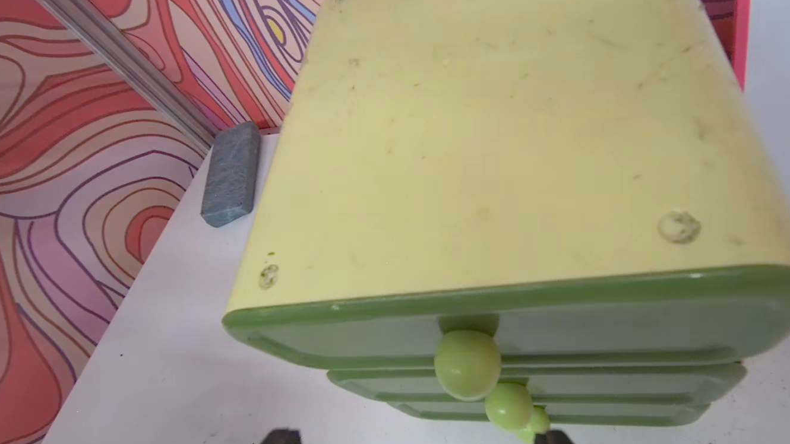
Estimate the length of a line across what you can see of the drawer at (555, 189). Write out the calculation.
Physical size ≈ 19.2 cm
Edge pixels: (231, 335), (746, 104)
Size in the image = √((746 - 231)² + (335 - 104)²) = 564 px
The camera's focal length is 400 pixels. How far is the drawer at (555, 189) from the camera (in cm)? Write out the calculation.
Distance from the camera = focal length · physical size / size in the image = 400 · 19.2 / 564 = 13.6 cm
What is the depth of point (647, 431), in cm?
27.2
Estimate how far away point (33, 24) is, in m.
0.524
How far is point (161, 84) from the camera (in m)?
0.648
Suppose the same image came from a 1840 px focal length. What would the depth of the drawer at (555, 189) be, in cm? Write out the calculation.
Distance from the camera = focal length · physical size / size in the image = 1840 · 19.2 / 564 = 62.6 cm
